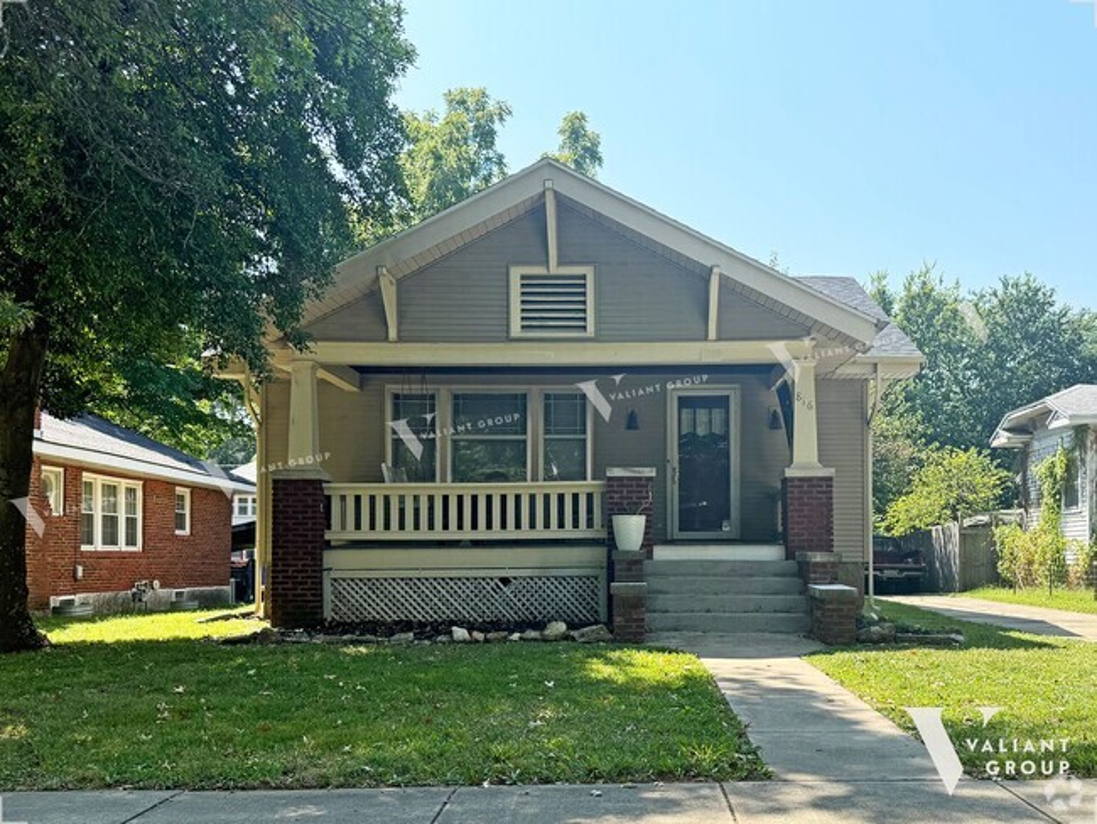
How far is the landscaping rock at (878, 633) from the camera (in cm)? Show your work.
Endpoints: (856, 635), (896, 632)
Actual size ≈ 40.5 cm
Apparent size = √((896 − 856)² + (635 − 632)²) = 40 px
Focal length ≈ 970 px
Distance = focal length × actual size ÷ apparent size = 970 × 40.5 ÷ 40 = 982.1 cm
